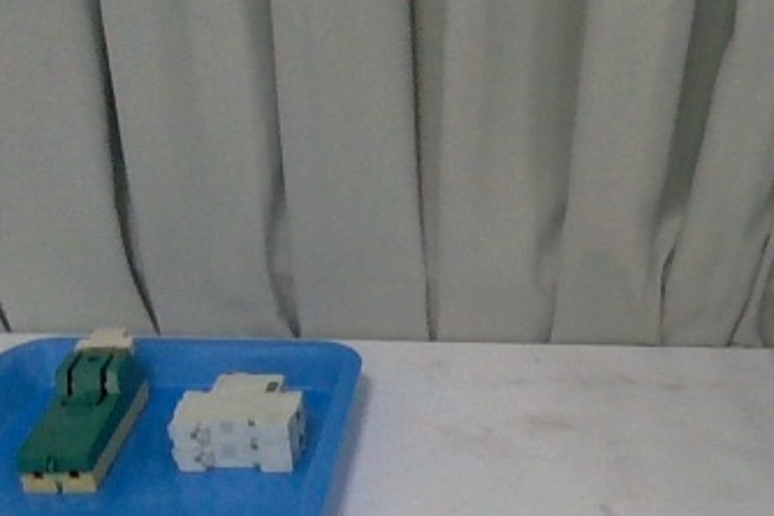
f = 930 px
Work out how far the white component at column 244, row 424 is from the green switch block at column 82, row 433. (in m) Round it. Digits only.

0.10

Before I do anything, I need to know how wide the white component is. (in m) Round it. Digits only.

0.08

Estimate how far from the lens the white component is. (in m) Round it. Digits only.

0.58

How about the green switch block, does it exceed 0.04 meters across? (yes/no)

yes

